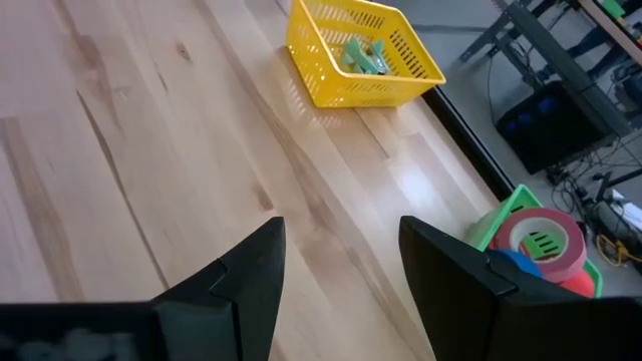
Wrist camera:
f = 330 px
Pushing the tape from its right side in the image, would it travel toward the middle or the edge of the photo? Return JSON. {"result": "the middle"}
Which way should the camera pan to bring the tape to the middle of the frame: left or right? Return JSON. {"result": "right"}
